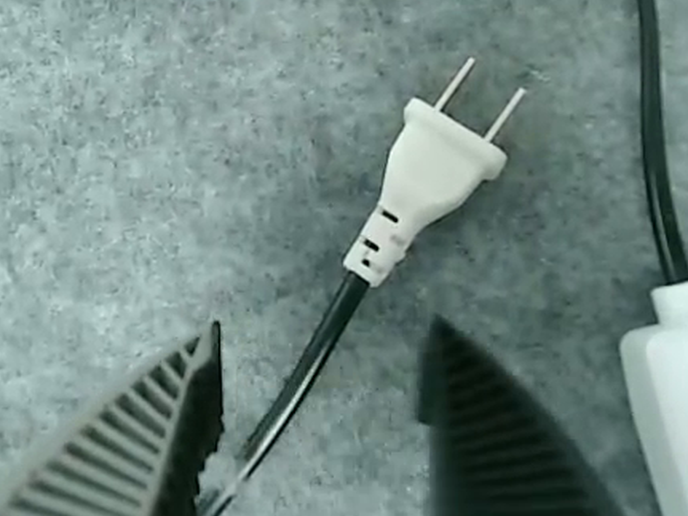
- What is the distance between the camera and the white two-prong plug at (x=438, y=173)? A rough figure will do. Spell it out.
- Fifteen centimetres
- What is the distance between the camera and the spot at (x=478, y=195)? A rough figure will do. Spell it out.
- Sixteen centimetres
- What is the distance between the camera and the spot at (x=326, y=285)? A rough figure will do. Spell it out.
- Seventeen centimetres
